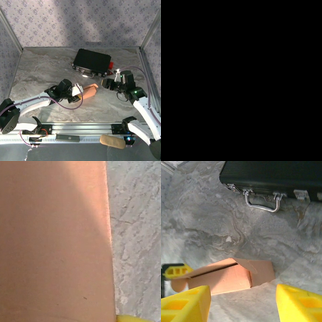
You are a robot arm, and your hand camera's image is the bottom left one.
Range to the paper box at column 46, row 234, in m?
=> Depth: 0.084m.
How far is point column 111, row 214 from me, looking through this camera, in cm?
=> Depth: 20.4cm.
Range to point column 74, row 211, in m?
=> Looks like 0.088m.
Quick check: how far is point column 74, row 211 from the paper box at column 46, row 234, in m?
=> Looks like 0.012m.
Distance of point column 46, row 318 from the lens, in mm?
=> 77mm or so.
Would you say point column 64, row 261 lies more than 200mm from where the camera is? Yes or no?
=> No
